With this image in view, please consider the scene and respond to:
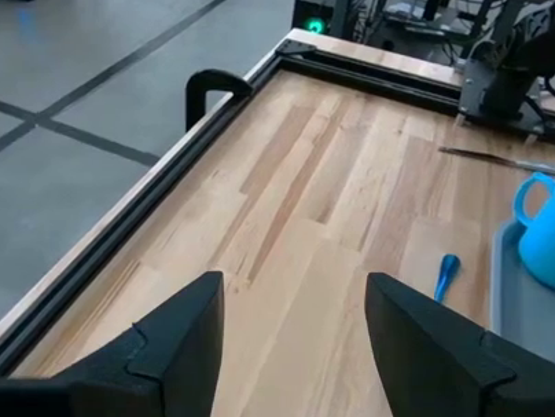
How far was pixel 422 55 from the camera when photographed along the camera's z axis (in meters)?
2.533

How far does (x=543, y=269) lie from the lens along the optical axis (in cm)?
46.8

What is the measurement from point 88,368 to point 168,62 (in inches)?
107.97

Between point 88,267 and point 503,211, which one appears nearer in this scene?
point 88,267

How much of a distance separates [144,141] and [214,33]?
1342 millimetres

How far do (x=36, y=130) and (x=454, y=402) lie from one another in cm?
223.3

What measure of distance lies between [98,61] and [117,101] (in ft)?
1.612

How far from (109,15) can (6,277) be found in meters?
2.267

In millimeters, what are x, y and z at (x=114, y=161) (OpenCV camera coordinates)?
(-687, -196, 1850)

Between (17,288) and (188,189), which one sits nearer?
(188,189)

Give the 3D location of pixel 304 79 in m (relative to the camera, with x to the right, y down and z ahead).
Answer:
(0.045, -0.222, 0.772)

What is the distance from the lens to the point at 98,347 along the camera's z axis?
1.227 ft

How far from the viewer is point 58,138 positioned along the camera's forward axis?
193.7 centimetres

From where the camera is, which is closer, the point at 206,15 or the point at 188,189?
the point at 188,189

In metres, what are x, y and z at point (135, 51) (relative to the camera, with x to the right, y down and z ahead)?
(-0.856, -0.939, 2.651)

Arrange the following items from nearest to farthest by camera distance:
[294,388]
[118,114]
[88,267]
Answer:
1. [294,388]
2. [88,267]
3. [118,114]

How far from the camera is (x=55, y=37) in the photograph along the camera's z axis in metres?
2.689

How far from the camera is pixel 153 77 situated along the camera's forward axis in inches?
95.95

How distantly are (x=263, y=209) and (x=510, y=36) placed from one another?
453mm

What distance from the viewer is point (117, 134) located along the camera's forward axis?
199.8 centimetres

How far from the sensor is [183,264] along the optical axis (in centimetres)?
45.1

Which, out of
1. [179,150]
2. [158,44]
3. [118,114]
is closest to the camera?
[179,150]

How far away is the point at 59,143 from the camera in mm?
1912
